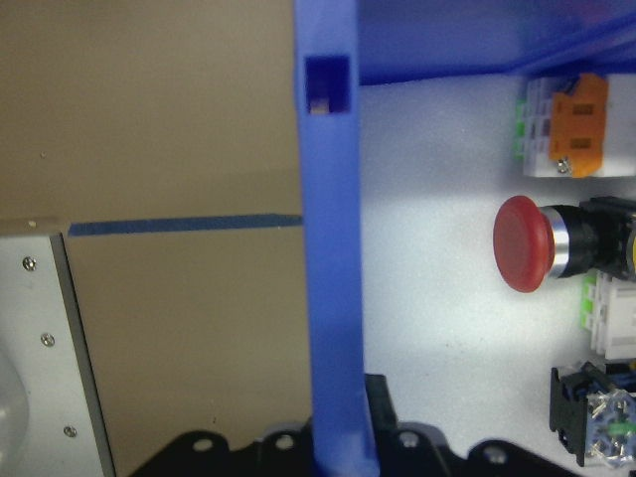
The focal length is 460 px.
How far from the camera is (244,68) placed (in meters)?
0.301

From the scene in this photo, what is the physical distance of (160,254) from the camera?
13.29 inches

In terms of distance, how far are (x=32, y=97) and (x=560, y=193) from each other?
0.352 meters

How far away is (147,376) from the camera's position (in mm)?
363

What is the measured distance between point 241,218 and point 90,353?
0.551 feet

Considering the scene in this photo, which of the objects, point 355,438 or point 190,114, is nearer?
point 355,438

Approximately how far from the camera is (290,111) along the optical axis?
305 mm

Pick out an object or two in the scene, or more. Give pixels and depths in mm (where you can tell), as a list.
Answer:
- bin wall (334, 298): 101 mm
- red mushroom push-button (524, 243)
- orange switch block (582, 111): 231 mm

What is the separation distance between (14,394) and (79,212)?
0.488 feet

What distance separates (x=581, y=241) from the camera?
235 millimetres

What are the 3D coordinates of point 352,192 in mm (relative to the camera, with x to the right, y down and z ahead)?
(6, -10, 97)

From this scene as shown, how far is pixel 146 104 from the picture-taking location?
312mm

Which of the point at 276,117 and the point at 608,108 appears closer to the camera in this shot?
the point at 608,108

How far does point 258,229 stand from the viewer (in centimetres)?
32.6

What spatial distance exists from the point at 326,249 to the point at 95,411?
354 millimetres

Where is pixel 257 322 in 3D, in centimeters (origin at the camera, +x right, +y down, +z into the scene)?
(-4.8, 6.3, 34.4)

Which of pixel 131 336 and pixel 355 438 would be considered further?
pixel 131 336

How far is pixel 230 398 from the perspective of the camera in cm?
36.2
